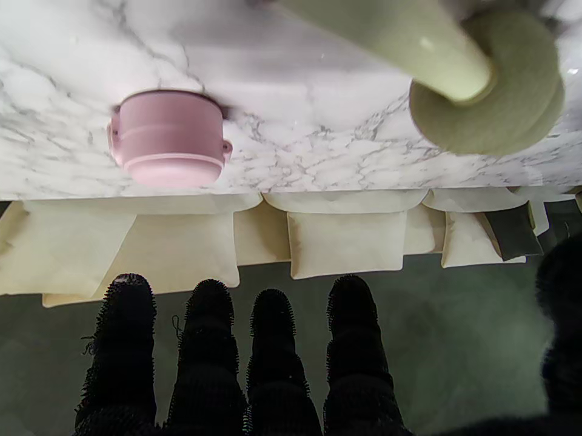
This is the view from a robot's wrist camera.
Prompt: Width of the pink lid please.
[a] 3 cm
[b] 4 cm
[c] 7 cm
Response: [c]

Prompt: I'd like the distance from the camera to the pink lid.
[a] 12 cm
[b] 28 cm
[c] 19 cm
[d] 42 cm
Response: [c]

